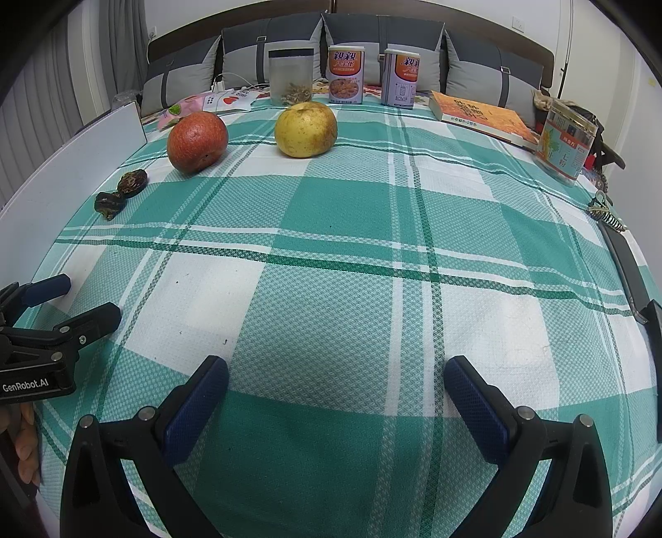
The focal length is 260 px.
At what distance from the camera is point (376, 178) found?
204 mm

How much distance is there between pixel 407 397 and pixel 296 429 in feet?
0.162

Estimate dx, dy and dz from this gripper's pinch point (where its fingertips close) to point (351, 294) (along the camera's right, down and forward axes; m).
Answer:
(0.008, -0.031, 0.004)

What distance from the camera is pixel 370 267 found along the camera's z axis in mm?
145

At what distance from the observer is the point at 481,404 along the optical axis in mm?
71

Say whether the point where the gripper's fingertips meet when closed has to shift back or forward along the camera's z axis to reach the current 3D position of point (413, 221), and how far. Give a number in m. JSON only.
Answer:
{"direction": "forward", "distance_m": 0.041}

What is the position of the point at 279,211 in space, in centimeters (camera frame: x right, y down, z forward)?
(-4.0, -5.3, 17.6)

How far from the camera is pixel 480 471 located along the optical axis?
3.00 inches

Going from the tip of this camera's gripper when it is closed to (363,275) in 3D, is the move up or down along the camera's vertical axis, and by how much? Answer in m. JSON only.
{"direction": "up", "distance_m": 0.042}

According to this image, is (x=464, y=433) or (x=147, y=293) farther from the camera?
(x=147, y=293)

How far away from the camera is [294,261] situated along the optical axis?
0.484 feet

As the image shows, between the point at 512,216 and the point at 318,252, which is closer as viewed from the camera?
the point at 318,252

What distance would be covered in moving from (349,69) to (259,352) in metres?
0.450

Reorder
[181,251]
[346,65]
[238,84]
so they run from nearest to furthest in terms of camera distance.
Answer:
[181,251], [346,65], [238,84]

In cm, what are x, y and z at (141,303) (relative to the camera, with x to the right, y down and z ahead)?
(-12.3, 1.2, 12.8)

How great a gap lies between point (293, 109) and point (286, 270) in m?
0.174

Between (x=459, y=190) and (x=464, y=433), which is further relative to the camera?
(x=459, y=190)

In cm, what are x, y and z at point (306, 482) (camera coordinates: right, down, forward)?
(-1.1, 7.9, 7.9)

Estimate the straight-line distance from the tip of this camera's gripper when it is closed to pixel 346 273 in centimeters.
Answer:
4.5

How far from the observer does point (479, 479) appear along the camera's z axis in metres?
0.074

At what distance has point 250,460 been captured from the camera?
0.273 ft

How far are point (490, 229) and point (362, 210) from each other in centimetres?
10.2

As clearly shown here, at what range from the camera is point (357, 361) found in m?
0.112

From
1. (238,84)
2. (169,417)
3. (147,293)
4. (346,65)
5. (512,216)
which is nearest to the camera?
(169,417)

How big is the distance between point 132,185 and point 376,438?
320mm

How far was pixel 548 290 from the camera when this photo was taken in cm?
13.4
